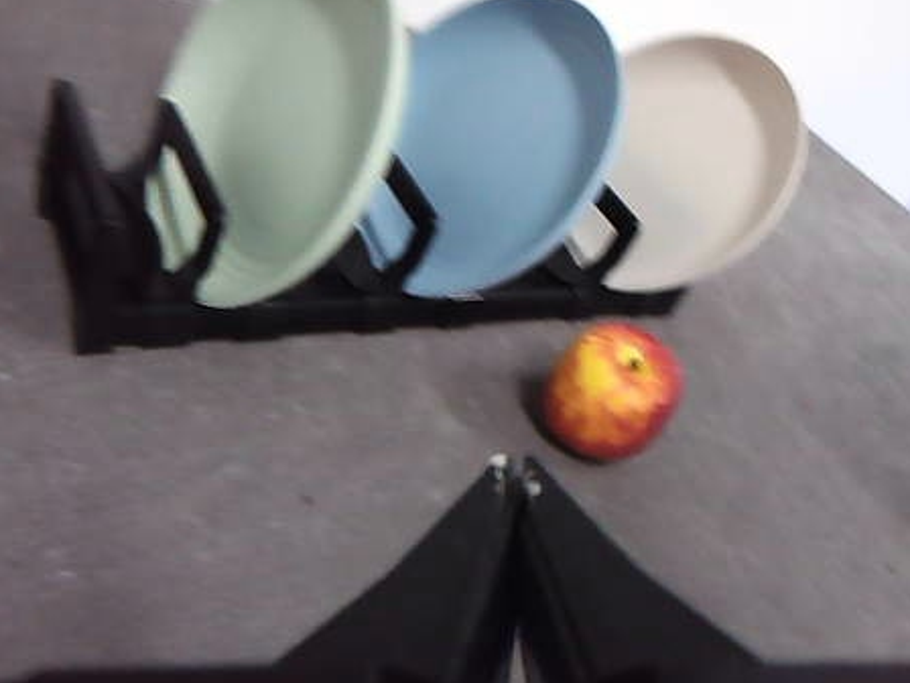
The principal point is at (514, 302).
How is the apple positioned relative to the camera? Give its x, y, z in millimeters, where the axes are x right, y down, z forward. [50, 47, 474]
